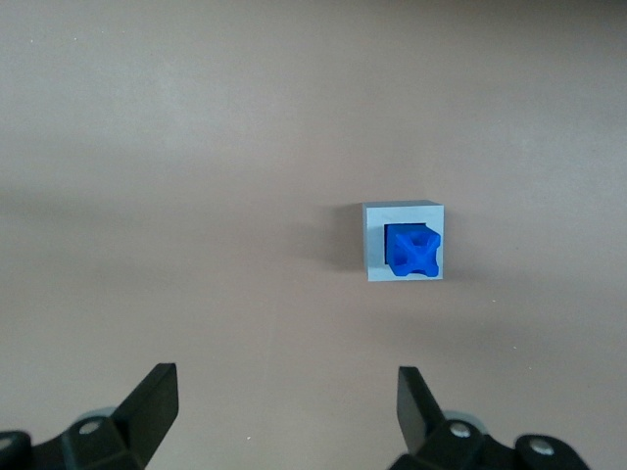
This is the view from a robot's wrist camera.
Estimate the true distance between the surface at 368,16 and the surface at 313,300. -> about 0.390 m
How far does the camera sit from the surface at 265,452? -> about 0.595 m
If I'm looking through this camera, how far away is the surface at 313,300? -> about 0.549 m
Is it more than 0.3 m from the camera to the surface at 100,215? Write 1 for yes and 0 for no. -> 1
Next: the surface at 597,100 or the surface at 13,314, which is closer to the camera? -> the surface at 597,100
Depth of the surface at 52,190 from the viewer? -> about 0.537 m
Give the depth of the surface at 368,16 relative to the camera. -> about 0.483 m
